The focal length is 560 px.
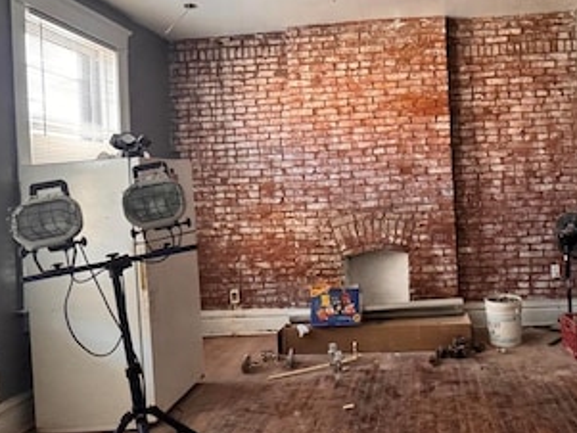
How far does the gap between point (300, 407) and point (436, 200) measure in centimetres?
242

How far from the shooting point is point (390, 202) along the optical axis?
17.3 ft

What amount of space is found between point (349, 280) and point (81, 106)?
2.85 metres

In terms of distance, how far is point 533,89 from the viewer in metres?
4.95

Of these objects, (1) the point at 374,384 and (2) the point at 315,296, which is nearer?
(1) the point at 374,384

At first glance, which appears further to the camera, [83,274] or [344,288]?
[344,288]

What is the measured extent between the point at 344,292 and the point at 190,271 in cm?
142

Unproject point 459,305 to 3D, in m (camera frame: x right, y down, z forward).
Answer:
(1.61, 0.83, 5.05)

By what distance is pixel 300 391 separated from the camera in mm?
3931

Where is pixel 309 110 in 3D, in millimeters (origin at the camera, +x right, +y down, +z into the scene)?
(240, -1041, 5415)

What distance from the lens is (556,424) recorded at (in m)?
2.94

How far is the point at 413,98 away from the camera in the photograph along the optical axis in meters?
5.11

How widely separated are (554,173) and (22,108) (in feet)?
14.2

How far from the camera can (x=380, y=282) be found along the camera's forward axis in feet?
18.3

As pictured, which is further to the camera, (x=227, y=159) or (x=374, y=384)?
(x=227, y=159)

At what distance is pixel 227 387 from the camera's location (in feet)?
13.6

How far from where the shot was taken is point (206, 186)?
5771 mm

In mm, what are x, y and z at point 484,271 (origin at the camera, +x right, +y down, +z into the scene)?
(1911, 529, 5191)

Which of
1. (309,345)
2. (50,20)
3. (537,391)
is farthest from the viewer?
(309,345)

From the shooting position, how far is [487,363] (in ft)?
13.7

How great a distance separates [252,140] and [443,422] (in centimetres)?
336

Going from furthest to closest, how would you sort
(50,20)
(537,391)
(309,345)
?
(309,345)
(50,20)
(537,391)

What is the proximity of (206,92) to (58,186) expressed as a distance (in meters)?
3.35
